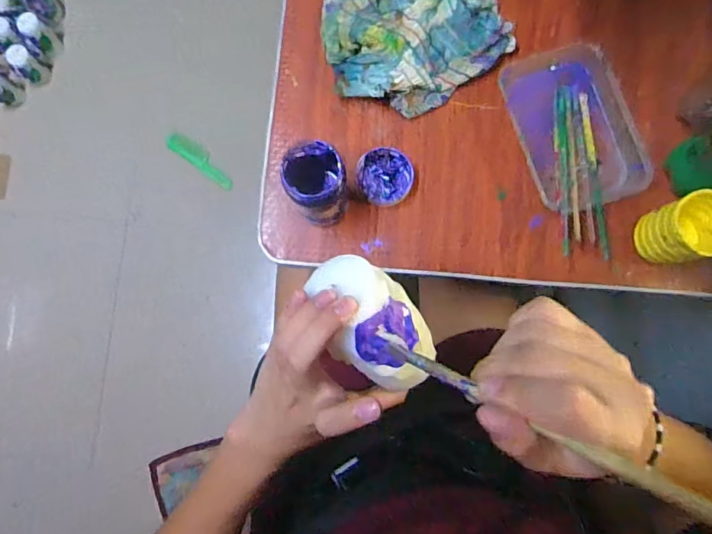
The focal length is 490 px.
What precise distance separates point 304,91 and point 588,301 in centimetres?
51.1

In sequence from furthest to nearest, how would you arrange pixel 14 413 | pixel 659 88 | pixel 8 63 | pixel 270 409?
pixel 14 413
pixel 8 63
pixel 659 88
pixel 270 409

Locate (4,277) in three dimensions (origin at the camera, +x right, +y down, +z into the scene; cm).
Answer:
(-89.9, 2.6, 126.6)

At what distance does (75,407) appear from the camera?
4.439 feet

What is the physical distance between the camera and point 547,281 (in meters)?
0.489

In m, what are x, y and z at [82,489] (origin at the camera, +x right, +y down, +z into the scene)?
(-0.742, 0.602, 1.339)

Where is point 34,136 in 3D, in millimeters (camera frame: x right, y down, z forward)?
(-807, -327, 1243)

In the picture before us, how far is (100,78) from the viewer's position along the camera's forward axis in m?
1.328

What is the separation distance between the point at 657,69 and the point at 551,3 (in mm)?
130

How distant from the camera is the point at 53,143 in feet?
4.172

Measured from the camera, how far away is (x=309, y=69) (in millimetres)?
537

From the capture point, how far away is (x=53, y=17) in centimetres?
122.4

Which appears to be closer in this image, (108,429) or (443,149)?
(443,149)

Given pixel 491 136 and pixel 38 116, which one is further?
pixel 38 116

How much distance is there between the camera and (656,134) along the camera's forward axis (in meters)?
0.507

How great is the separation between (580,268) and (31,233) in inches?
50.93

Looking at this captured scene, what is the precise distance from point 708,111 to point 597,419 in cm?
40.3

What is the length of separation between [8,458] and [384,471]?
130.5 centimetres

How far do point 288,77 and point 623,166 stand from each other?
0.362 meters

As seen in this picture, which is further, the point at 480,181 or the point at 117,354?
the point at 117,354

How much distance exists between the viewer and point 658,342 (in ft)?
2.109

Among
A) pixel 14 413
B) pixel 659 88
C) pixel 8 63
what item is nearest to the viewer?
pixel 659 88

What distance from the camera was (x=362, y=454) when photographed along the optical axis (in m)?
0.503
